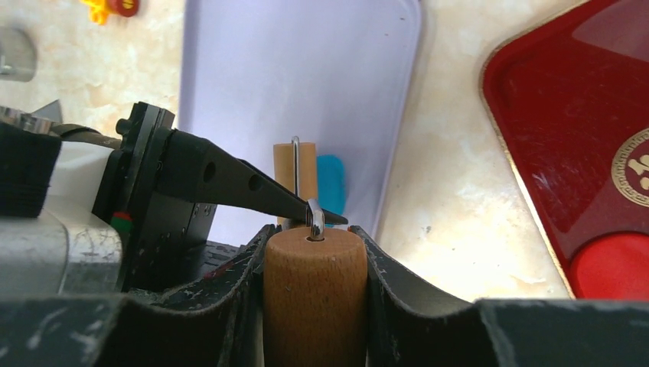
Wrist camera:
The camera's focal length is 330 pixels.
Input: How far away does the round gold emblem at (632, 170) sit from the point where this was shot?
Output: Around 220 mm.
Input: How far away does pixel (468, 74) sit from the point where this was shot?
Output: Around 247 mm.
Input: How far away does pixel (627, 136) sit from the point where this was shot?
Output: Around 218 mm.
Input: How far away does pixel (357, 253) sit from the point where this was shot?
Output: Around 92 mm.
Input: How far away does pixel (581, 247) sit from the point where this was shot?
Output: Around 238 mm.
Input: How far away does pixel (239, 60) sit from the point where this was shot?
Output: Around 313 mm.
